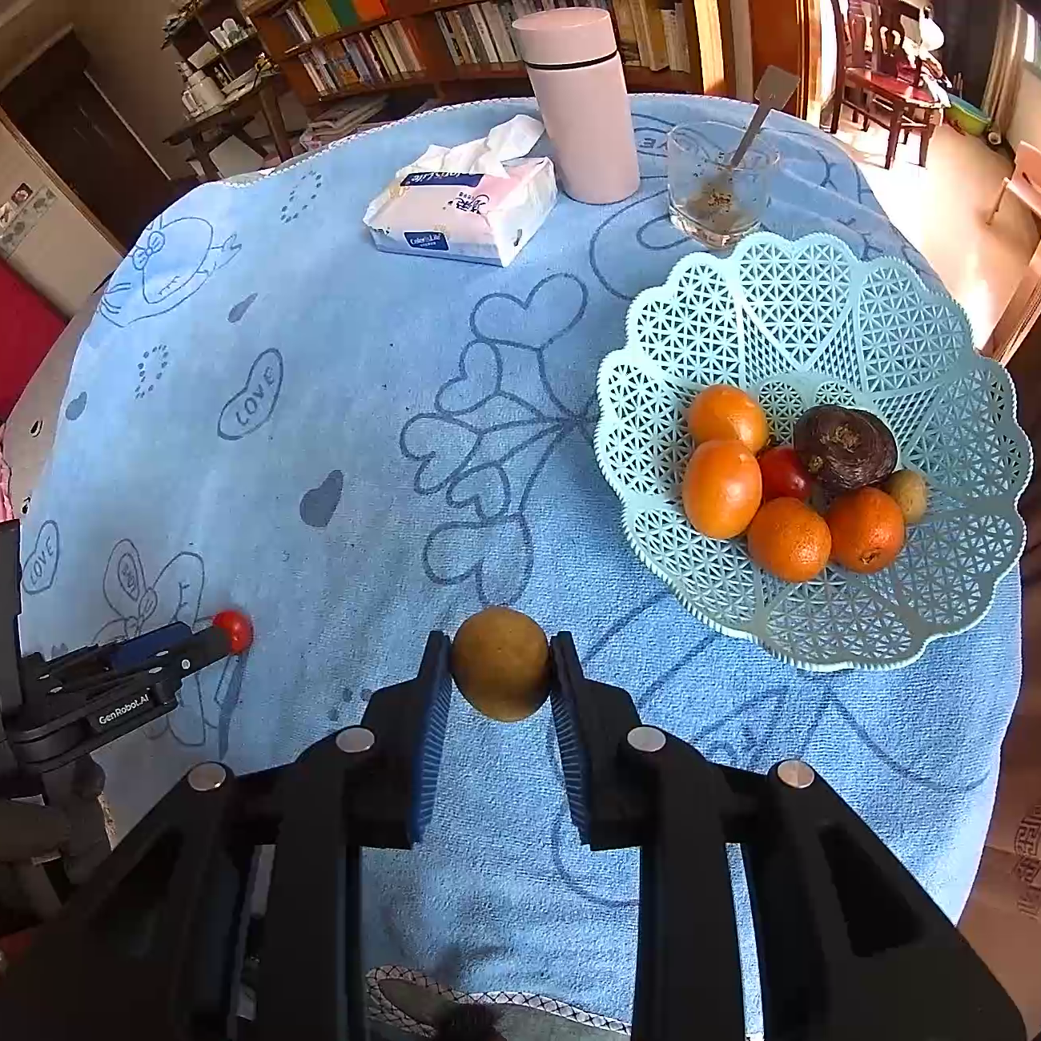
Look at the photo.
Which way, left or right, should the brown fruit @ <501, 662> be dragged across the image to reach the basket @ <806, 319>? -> Right
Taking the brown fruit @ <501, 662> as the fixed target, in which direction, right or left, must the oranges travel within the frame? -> Left
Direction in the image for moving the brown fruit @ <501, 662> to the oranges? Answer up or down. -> Up
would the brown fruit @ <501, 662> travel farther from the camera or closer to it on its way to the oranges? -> Farther
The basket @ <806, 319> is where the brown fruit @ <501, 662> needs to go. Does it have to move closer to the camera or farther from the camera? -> Farther
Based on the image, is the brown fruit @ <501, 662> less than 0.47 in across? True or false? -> False
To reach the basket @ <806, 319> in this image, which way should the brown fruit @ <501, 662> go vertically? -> Up
